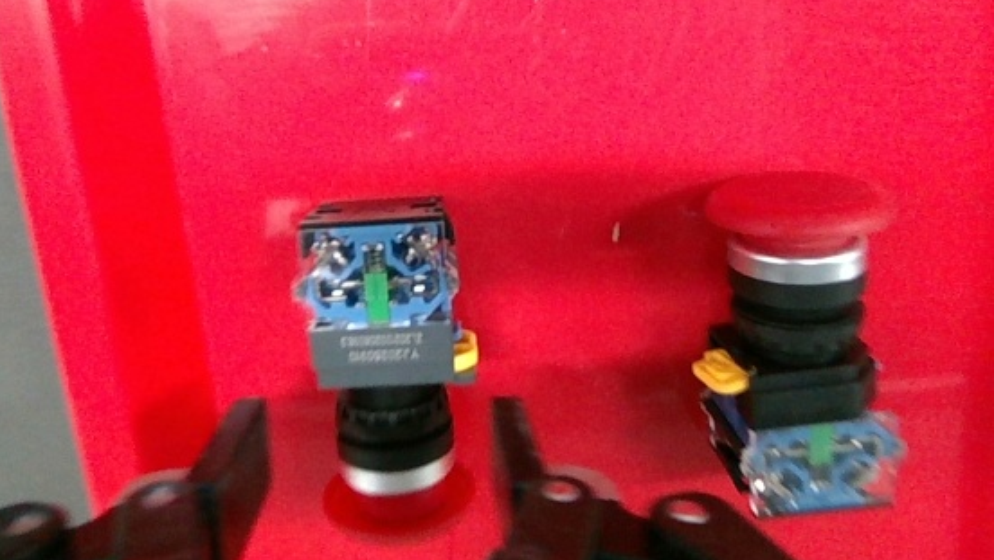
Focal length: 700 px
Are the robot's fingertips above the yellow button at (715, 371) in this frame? no
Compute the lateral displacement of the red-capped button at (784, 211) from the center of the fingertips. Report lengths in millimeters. right: 93
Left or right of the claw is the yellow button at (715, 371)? right
